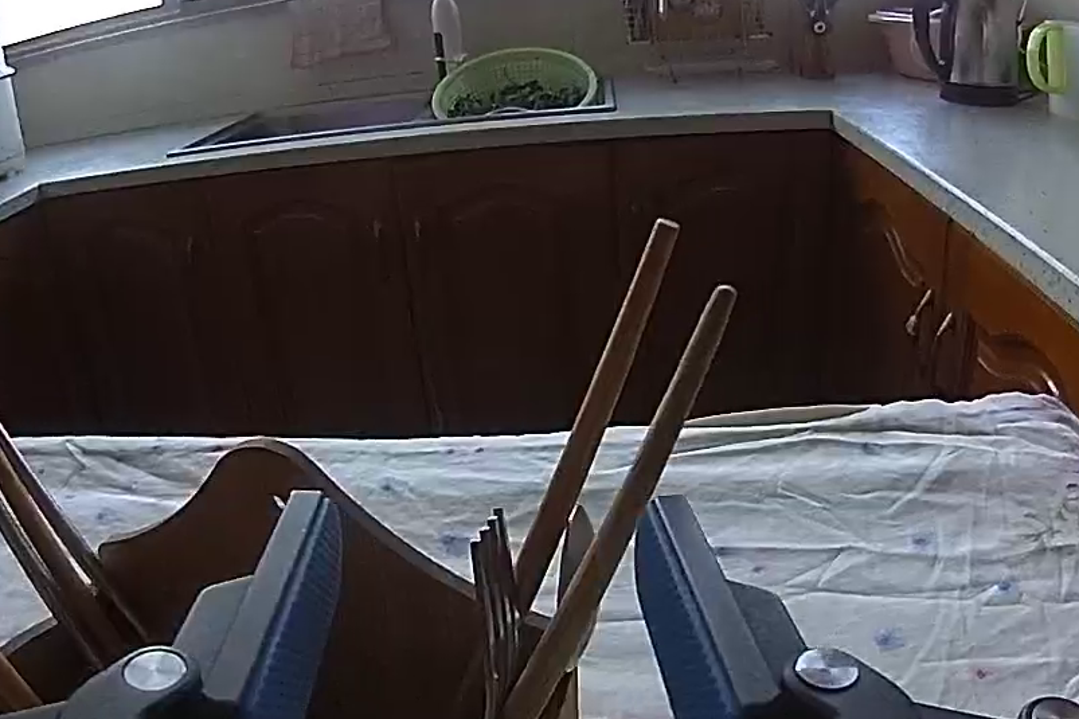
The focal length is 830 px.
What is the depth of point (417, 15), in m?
1.745
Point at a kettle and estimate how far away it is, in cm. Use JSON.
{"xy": [974, 36], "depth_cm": 114.9}
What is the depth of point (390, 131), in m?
1.338
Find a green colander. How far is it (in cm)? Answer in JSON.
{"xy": [513, 86], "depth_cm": 157.4}
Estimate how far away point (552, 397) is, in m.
1.435
